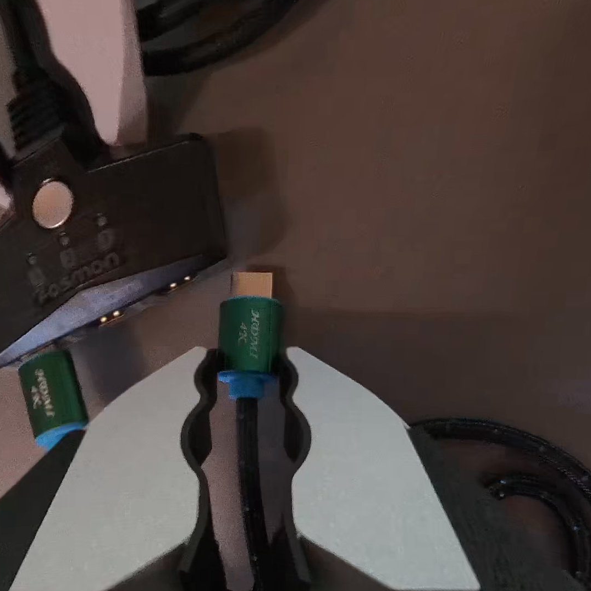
**Depth reading at the point at x=38, y=287?**
Looks like 13.2 cm.

**Please give distance of the point at x=41, y=536 from the point at x=207, y=70.**
~16.3 cm

**Range to the point at x=320, y=195?**
Close to 16.5 cm.

**For this image, determine the depth of the point at x=207, y=70.**
Roughly 17.6 cm from the viewpoint.

**Okay, the point at x=41, y=536 versus the point at x=535, y=45: which one's closer to the camera?**
The point at x=41, y=536 is nearer.

**Which object has the greater depth, the point at x=276, y=23 or the point at x=60, y=161?**
The point at x=276, y=23 is deeper.

**what's the real distance the point at x=60, y=161 to the point at x=276, y=23**
approx 9.1 cm

